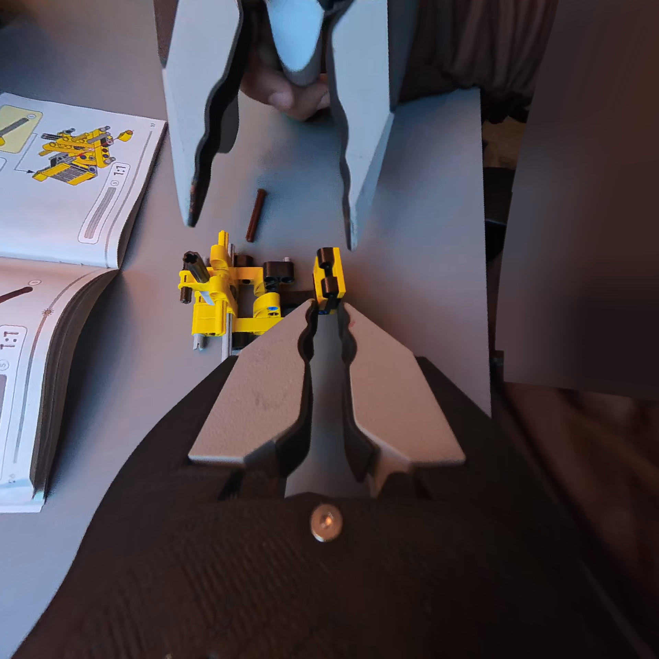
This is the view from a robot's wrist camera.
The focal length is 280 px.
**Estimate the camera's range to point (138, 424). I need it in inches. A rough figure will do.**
5in

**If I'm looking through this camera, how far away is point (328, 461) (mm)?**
143mm

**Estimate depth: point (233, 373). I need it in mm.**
88mm

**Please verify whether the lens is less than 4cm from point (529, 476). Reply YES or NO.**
NO

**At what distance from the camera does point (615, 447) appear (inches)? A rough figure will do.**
6in

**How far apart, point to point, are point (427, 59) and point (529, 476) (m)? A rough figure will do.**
0.31m

